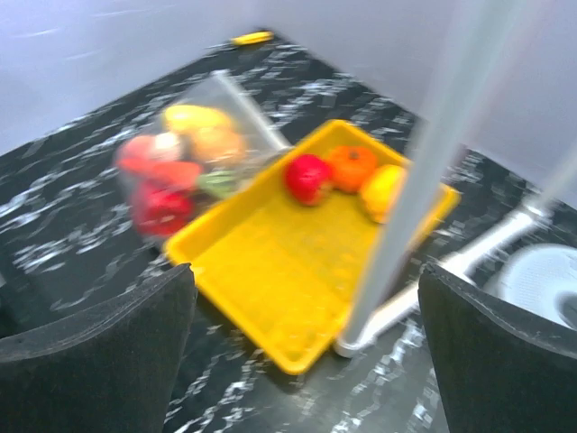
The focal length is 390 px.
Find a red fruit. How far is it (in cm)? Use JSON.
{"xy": [308, 170], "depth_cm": 60.9}
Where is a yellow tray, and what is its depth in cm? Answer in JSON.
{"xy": [274, 252], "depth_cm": 58.8}
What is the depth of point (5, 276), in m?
0.54
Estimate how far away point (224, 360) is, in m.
0.50
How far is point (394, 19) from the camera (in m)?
0.71
